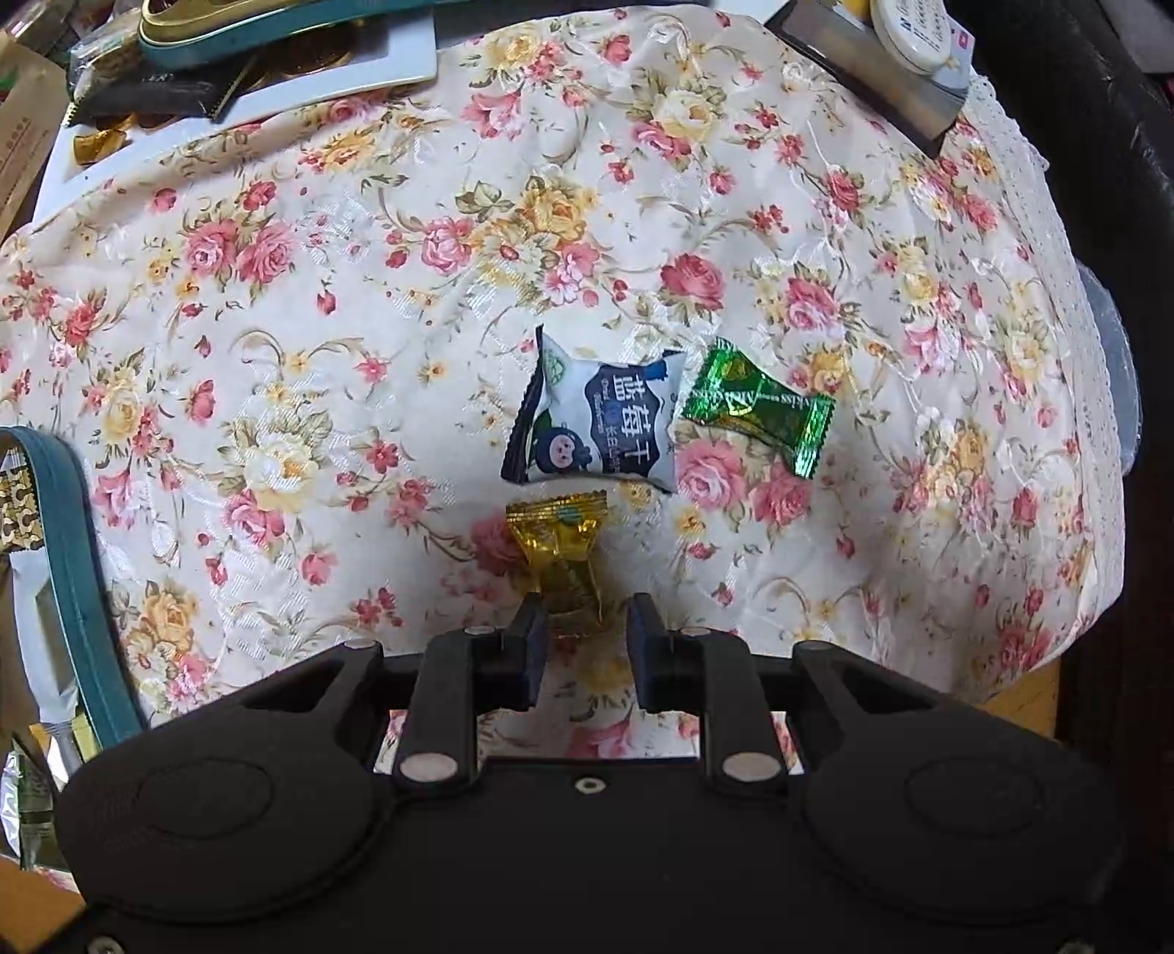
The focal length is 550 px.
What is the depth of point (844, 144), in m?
0.223
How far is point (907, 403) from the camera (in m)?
0.216
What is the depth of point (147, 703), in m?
0.160
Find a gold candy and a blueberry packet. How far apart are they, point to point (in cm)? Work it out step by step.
Gold candy: pixel (556, 531), depth: about 18.6 cm
Blueberry packet: pixel (588, 415), depth: about 17.5 cm
Gap in the image plane: about 4.0 cm
Depth gap = 18.6 - 17.5 = 1.1 cm
Straight-line distance = sqrt(gap in the image plane^2 + depth gap^2) = sqrt(4.0^2 + 1.1^2) = 4.1 cm
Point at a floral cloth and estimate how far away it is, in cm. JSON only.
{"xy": [275, 339], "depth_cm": 17.9}
